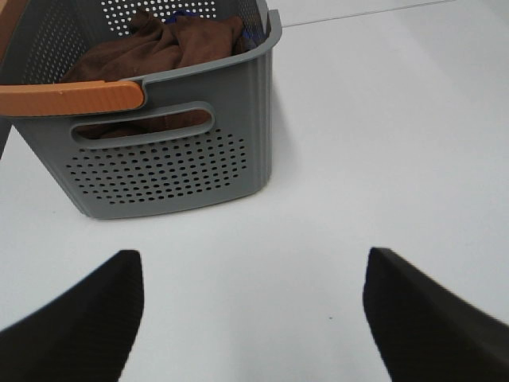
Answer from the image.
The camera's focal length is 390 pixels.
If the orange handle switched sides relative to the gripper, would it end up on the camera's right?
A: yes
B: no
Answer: A
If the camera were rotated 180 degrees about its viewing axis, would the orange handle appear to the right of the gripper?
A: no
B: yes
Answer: B
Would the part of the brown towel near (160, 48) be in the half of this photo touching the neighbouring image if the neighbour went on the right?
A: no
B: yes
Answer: A
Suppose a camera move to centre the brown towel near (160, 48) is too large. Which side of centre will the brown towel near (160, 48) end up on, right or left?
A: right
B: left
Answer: A
